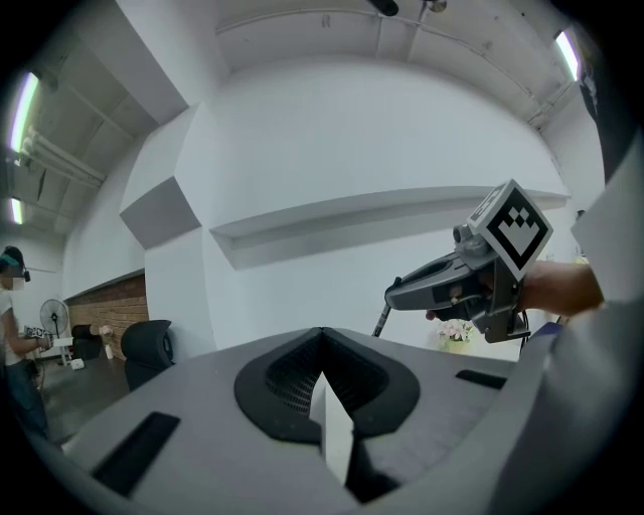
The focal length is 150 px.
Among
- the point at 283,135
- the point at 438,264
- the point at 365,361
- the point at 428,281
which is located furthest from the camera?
the point at 283,135

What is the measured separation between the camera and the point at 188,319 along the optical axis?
411 mm

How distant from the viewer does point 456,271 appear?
0.128 m

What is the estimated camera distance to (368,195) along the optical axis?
1.614 ft

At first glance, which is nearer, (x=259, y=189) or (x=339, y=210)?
(x=259, y=189)

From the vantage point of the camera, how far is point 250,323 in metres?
0.589

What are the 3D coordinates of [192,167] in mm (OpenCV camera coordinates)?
(-468, -320, 404)

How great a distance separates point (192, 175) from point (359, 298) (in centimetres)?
78.7

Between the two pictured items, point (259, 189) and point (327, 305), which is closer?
point (259, 189)

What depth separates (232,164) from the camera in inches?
20.56

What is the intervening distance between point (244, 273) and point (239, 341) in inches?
11.34

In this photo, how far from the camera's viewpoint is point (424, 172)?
19.11 inches

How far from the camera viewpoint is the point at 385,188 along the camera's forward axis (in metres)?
0.476

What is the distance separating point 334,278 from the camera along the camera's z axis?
0.602 metres

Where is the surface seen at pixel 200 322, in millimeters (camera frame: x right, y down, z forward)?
(-410, 227, 408)

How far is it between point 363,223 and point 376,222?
5.9 centimetres

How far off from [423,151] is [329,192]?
1.562ft
